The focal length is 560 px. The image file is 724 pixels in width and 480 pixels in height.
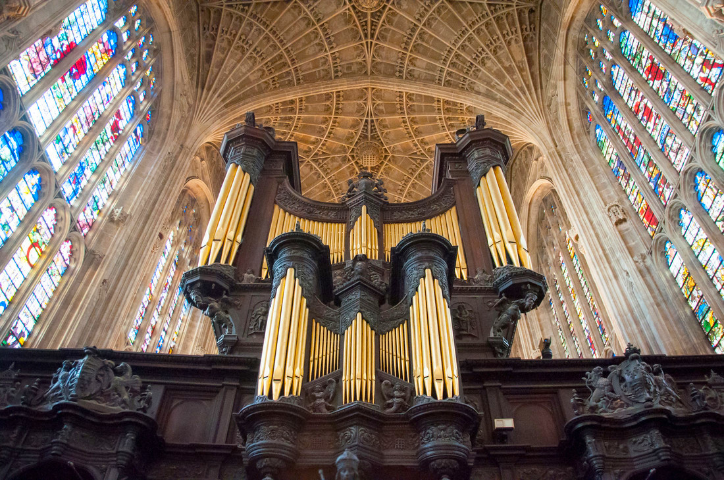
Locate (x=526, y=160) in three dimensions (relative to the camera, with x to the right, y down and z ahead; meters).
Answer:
(7.41, -3.59, 25.06)

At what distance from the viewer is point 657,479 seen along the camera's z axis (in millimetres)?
6715

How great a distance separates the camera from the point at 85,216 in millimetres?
15750

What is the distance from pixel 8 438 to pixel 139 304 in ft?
36.0

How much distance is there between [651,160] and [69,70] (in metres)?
16.1

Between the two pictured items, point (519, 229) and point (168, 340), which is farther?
point (168, 340)

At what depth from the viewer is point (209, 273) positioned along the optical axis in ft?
30.0

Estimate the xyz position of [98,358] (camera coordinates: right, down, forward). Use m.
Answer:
(-3.46, 1.55, 7.32)

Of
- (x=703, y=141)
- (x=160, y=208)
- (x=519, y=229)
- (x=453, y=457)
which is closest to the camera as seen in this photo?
(x=453, y=457)

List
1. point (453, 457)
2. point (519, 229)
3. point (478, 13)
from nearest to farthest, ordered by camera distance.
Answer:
point (453, 457), point (519, 229), point (478, 13)

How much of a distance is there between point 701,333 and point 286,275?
34.7 ft

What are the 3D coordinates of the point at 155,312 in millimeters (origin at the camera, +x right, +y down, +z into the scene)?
(-7287, 2537, 19641)

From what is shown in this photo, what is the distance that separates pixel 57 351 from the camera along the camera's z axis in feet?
25.4

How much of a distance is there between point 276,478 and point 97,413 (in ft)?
7.75

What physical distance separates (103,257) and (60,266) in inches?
58.1

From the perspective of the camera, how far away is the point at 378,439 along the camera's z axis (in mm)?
6273

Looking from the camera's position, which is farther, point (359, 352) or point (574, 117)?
point (574, 117)

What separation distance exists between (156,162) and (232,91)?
593 cm

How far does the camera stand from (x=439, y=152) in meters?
13.0

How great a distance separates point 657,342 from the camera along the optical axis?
14.0m

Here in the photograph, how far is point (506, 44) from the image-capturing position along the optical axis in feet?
75.8

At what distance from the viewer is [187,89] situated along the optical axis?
2191cm

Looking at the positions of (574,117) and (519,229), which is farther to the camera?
(574,117)
